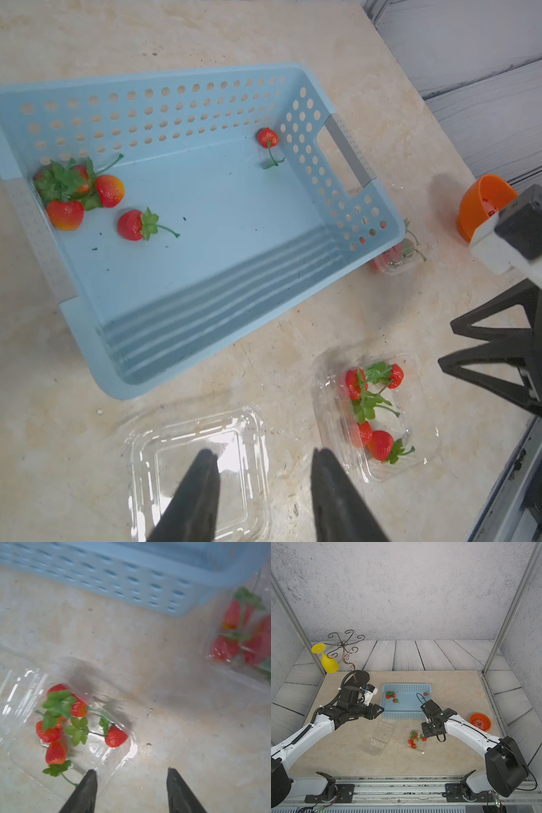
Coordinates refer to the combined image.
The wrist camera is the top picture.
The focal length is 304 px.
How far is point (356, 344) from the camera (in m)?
0.335
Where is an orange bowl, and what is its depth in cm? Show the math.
Position in the image: (479, 206)
Opposite edges: (457, 226), (504, 180)
Size in the image = √((504 − 457)² + (226 − 180)²) = 66 px
Physical size ≈ 9.8 cm
Distance from the camera = focal length × physical size / size in the image = 304 × 9.8 / 66 = 45.1 cm
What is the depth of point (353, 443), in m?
0.295
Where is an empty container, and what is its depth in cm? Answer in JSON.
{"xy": [233, 479], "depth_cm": 24.6}
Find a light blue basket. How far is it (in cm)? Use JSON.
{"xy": [188, 79], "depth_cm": 25.9}
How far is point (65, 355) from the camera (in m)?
0.230
